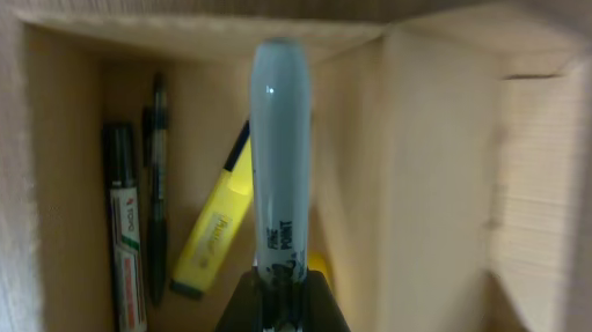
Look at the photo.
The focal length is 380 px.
[request] What does the black cap measure lengthwise, in cm? Reply in plain English.
[reply] At its longest, the black cap measures roughly 3.7 centimeters.
